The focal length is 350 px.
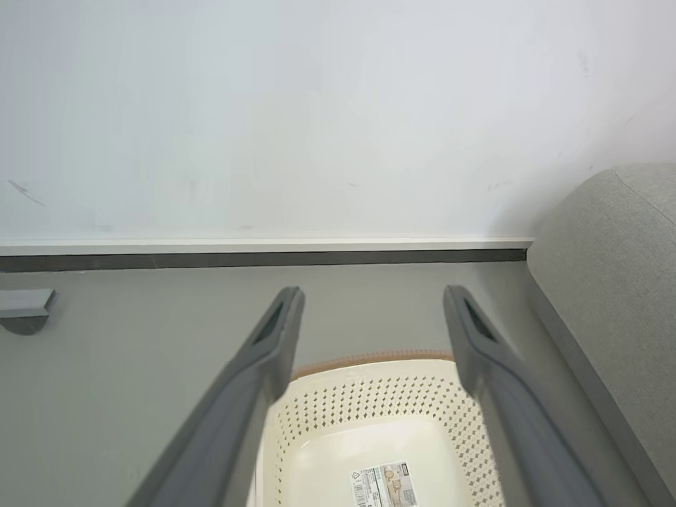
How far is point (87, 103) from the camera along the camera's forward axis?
511 mm

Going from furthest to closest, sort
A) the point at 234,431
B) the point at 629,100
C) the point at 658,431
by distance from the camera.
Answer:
the point at 629,100 > the point at 658,431 > the point at 234,431

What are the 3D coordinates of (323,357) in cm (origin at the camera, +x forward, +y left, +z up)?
(59.5, 2.4, -18.1)

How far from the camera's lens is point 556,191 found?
2.305ft

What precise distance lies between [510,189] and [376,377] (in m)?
0.49

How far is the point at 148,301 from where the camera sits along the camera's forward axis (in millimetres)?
659

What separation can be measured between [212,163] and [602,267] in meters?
0.64

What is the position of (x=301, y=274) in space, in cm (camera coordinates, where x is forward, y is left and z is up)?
(73.9, 7.5, -4.4)

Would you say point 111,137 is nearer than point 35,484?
No

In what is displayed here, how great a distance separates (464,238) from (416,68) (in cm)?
38.6

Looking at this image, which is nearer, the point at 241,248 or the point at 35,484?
the point at 35,484

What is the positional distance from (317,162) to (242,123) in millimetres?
132

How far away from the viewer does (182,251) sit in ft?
2.26

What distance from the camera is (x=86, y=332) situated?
0.60 meters

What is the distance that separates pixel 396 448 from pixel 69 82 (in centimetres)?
68.9

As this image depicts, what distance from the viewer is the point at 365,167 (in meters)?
0.62

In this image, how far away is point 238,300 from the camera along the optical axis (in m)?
0.68

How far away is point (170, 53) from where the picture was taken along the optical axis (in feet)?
1.58

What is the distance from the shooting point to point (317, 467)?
0.46 metres

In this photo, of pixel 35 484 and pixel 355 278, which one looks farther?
pixel 355 278

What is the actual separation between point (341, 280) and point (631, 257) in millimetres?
501

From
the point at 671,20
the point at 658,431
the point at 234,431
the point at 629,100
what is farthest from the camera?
the point at 629,100

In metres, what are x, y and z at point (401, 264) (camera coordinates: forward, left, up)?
(0.787, -0.147, -0.025)
